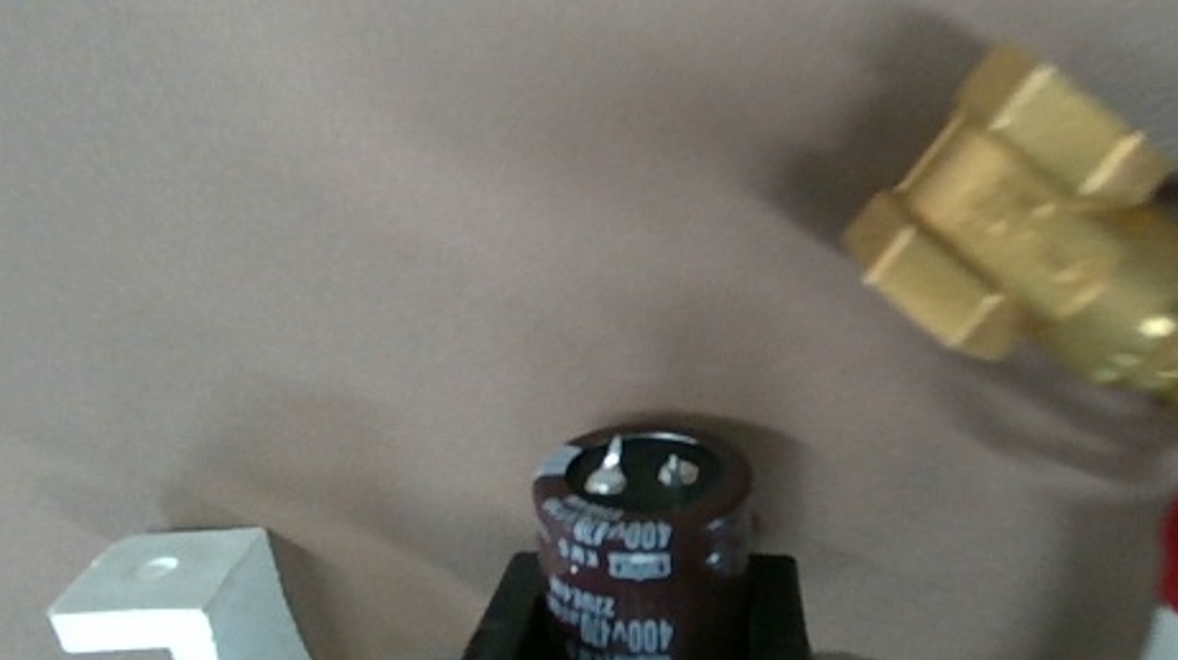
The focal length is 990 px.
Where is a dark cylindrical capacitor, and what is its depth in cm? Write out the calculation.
Position in the image: (643, 505)
Edge pixels: (552, 615), (745, 615)
Apparent span = 745 - 552 = 193 px
True span ≈ 2.6 cm
Distance = focal length · true span / apparent span = 990 · 2.6 / 193 = 13.3 cm
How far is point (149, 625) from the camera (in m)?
0.150
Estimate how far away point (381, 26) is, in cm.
14.2
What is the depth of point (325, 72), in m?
0.145
